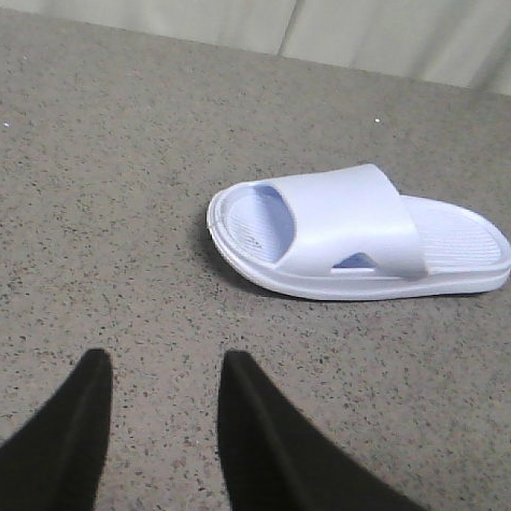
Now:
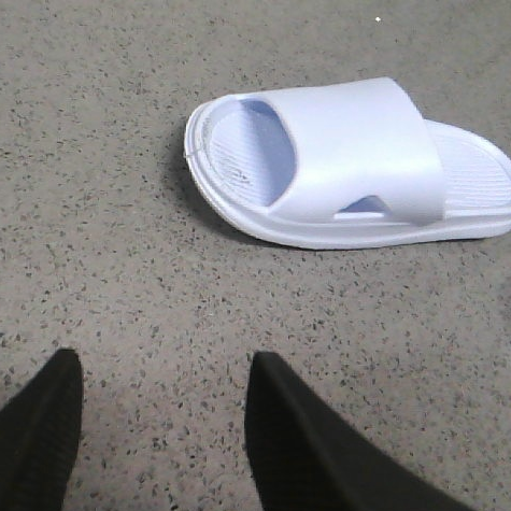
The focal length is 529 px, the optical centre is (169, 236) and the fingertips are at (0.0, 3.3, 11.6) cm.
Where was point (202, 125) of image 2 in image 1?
[220, 204]
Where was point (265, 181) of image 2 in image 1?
[273, 246]
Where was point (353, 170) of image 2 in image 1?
[341, 232]
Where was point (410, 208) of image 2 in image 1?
[395, 263]
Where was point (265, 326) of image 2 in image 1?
[277, 359]
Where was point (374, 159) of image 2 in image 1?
[358, 224]
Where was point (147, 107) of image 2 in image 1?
[180, 194]
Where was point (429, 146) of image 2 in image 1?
[404, 212]
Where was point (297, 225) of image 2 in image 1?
[300, 278]
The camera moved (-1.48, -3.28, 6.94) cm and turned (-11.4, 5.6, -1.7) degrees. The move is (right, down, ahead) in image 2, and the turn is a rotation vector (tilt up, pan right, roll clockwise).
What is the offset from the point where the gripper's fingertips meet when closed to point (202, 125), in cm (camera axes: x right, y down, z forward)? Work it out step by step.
Same point in image 1: (220, 204)
Lens distortion: small
Corrected for the turn = (220, 204) rotated by (11.4, -5.6, 1.7) degrees = (171, 97)
Parallax in x = 171 − 202 = -31 px
Pixels from centre = 171 − 169 = 2 px
Depth = (focal length × move right − pixels from centre × move ahead) ÷ parallax = (529 × (-1.48) − 2 × 6.94) ÷ (-31) = (-782.92 − 13.88) ÷ (-31) = -796.8 ÷ (-31) = 25.7 cm
Right of the camera = (x − centre x) × depth ÷ focal length = (202 − 169) × 25.7 ÷ 529 = 1.6 cm
Down from the camera = (y − centre y) × depth ÷ focal length = (125 − 236) × 25.7 ÷ 529 = -5.4 cm
Offset = (right, down, depth) − fingertips = (1.6, -5.4, 25.7) − (0.0, 3.3, 11.6) = (1.6, -8.7, 14.1) cm
Between the fingers? no
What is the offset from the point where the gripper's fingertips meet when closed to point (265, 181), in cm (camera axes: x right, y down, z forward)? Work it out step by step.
Same point in image 1: (273, 246)
Lens distortion: small
Corrected for the turn = (273, 246) rotated by (11.4, -5.6, 1.7) degrees = (222, 143)
Parallax in x = 222 − 265 = -43 px
Pixels from centre = 222 − 169 = 53 px
Depth = (focal length × move right − pixels from centre × move ahead) ÷ parallax = (529 × (-1.48) − 53 × 6.94) ÷ (-43) = (-782.92 − 367.82) ÷ (-43) = -1150.74 ÷ (-43) = 26.8 cm
Right of the camera = (x − centre x) × depth ÷ focal length = (265 − 169) × 26.8 ÷ 529 = 4.9 cm
Down from the camera = (y − centre y) × depth ÷ focal length = (181 − 236) × 26.8 ÷ 529 = -2.8 cm
Offset = (right, down, depth) − fingertips = (4.9, -2.8, 26.8) − (0.0, 3.3, 11.6) = (4.9, -6.1, 15.2) cm
Between the fingers? no
